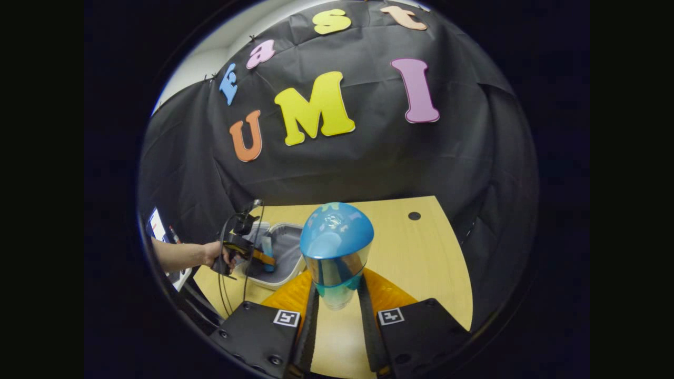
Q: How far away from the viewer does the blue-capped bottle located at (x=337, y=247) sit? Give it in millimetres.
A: 75 millimetres, roughly.
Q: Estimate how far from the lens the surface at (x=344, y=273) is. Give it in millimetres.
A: I'd estimate 85 millimetres.
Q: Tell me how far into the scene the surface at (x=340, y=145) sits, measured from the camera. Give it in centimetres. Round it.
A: I'd estimate 74 centimetres.
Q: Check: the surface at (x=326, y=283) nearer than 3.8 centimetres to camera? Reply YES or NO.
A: NO
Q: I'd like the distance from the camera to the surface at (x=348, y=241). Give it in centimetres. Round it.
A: 8 centimetres.
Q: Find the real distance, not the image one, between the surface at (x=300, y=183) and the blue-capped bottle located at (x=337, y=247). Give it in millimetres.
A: About 893 millimetres.
